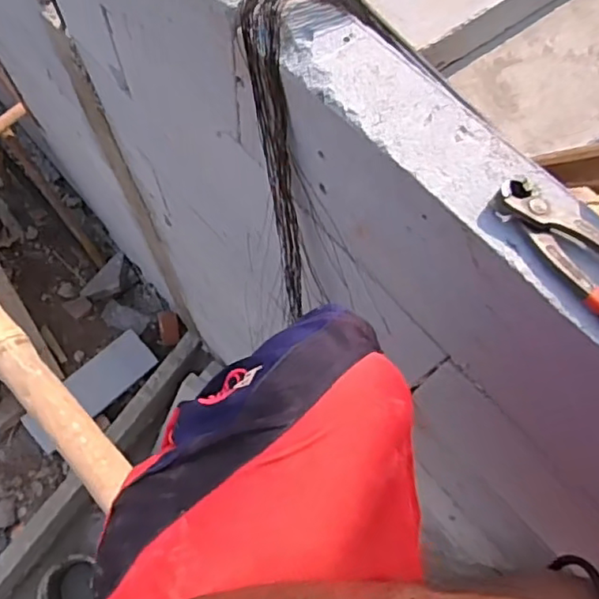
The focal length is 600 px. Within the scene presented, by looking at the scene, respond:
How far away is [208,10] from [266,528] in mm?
423

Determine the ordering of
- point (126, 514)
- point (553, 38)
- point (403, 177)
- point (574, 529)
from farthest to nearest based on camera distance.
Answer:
point (553, 38) → point (574, 529) → point (403, 177) → point (126, 514)

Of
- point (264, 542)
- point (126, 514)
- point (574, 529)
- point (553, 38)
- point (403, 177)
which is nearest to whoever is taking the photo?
point (264, 542)

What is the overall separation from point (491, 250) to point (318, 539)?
22.1 cm

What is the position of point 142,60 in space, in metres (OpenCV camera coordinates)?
(-0.214, -0.327, 0.785)

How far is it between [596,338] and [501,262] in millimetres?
74

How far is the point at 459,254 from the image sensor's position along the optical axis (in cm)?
46.0

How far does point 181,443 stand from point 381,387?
0.132 meters

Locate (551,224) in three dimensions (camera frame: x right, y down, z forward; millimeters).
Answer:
(164, -51, 410)

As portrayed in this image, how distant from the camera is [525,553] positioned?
83.6 cm

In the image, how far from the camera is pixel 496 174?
1.437ft

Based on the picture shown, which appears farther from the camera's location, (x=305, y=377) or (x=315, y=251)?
(x=315, y=251)

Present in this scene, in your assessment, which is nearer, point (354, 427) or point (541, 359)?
point (354, 427)

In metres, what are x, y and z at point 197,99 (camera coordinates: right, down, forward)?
(-0.122, -0.240, 0.695)

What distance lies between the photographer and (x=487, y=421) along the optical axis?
633 millimetres

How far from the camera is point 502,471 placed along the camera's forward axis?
2.311ft

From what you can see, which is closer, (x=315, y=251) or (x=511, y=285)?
(x=511, y=285)

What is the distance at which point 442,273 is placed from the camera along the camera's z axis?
50.6 cm

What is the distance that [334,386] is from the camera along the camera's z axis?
362 millimetres

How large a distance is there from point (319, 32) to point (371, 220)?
0.542ft

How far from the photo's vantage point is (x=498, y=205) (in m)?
0.418

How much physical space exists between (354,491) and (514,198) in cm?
21.7

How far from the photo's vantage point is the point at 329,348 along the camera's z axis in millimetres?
384
